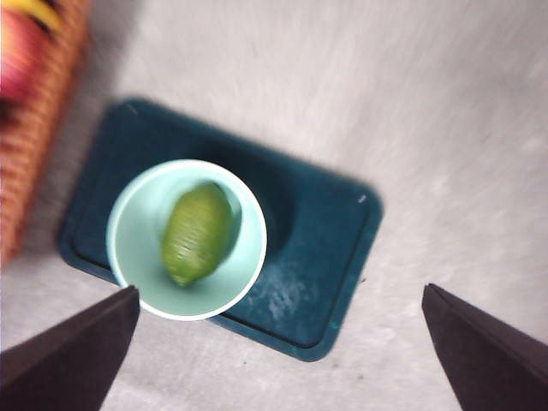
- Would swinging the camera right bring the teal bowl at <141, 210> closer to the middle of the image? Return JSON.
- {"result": "no"}
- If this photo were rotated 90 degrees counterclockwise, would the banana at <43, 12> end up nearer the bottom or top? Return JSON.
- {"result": "bottom"}
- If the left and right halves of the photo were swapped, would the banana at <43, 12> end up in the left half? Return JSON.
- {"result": "no"}
